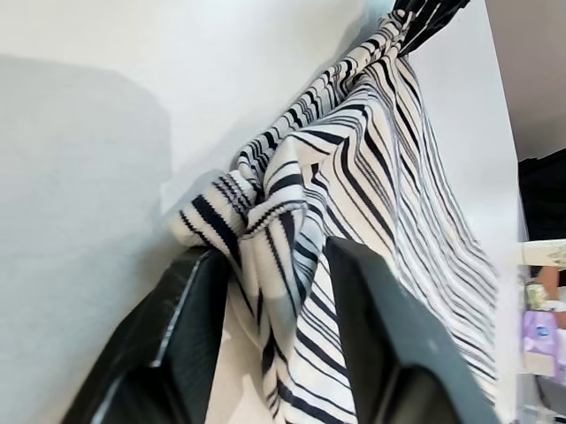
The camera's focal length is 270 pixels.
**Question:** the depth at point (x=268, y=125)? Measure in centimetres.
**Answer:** Roughly 11.5 centimetres.

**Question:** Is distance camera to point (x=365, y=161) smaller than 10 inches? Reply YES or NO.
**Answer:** YES

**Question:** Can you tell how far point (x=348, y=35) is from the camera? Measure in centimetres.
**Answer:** Approximately 17.0 centimetres.

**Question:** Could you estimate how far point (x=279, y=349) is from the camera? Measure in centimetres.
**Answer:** About 9.1 centimetres.

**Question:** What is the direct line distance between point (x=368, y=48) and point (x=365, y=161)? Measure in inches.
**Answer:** ~2.8 inches

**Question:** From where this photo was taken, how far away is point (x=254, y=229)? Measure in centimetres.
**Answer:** Maybe 8.2 centimetres.

